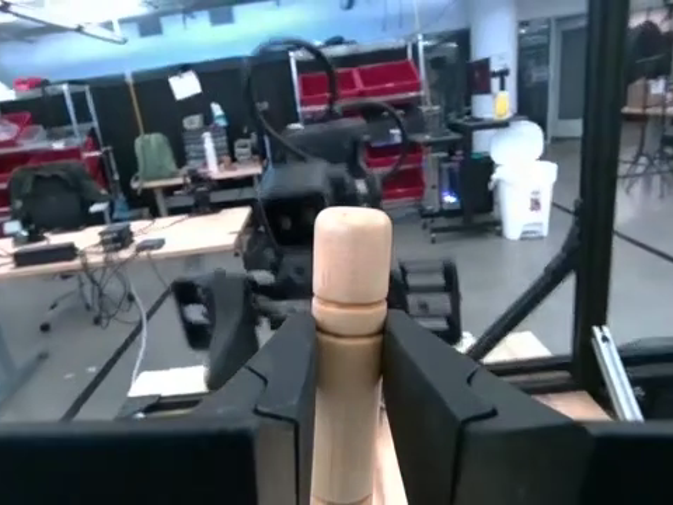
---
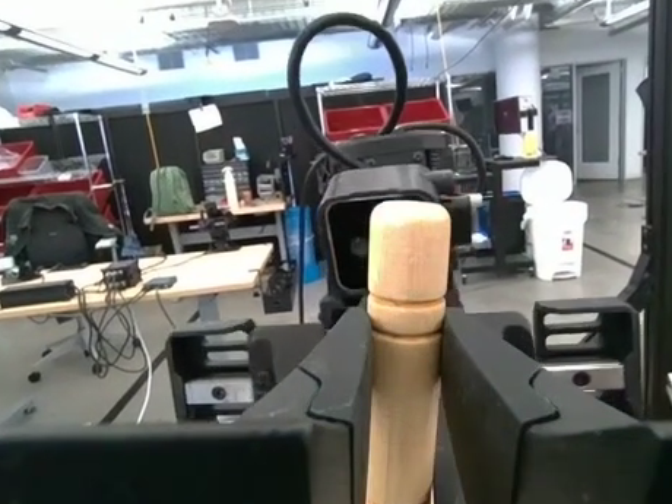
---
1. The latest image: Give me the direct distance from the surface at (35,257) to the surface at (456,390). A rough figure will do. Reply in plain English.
The distance of the surface at (35,257) from the surface at (456,390) is about 12 ft.
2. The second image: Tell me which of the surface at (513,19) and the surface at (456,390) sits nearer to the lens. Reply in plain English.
Of the surface at (456,390) and the surface at (513,19), the one nearer the lens is the surface at (456,390).
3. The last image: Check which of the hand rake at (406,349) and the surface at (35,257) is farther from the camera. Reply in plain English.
As for the hand rake at (406,349) and the surface at (35,257), the farther away is the surface at (35,257).
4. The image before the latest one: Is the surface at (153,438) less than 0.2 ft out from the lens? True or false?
True
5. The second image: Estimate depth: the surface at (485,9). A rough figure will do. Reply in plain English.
The surface at (485,9) has a depth from the camera of 16 ft.
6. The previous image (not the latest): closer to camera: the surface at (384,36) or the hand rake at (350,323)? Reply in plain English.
Checking the surface at (384,36) against the hand rake at (350,323), the one with less depth is the hand rake at (350,323).
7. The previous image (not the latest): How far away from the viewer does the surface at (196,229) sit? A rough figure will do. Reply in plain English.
From the lens, the surface at (196,229) is about 7 ft away.
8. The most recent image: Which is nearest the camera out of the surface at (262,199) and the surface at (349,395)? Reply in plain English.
Between the surface at (349,395) and the surface at (262,199), the nearer to the camera turns out to be the surface at (349,395).
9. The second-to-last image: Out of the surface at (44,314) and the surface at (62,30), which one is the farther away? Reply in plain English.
Between the surface at (44,314) and the surface at (62,30), the object deeper in the scene is the surface at (62,30).
